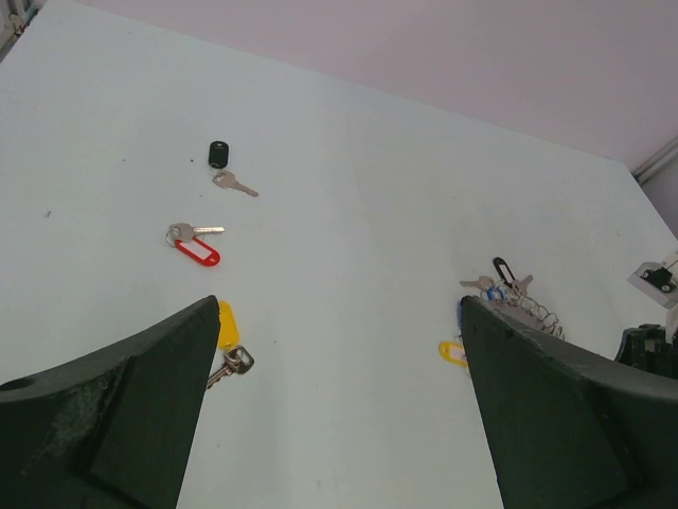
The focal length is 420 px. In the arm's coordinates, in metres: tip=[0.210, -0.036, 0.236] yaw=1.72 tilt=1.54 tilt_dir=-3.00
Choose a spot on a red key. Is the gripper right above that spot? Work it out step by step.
Red key: pixel (194, 244)
Spot straight below the gripper: (242, 453)
Error right in the picture ≈ -0.076 m
Error up in the picture ≈ 0.189 m
Picture right, in the arm's axes = (cos(yaw), sin(yaw)) = (cos(1.72), sin(1.72)) = (-0.149, 0.989)
Picture up, in the arm's axes = (-sin(yaw), cos(yaw)) = (-0.989, -0.149)
Move = error right × picture right + error up × picture up = -0.076 × (-0.149, 0.989) + 0.189 × (-0.989, -0.149) = (-0.176, -0.103) m
Target = tip + move = (0.210, -0.036) + (-0.176, -0.103) = (0.034, -0.139) m
Distance to move = √((-0.176)² + (-0.103)²) = 0.204 m
Lined up (within 0.02 m)? 0.204 ≥ 0.02, so no
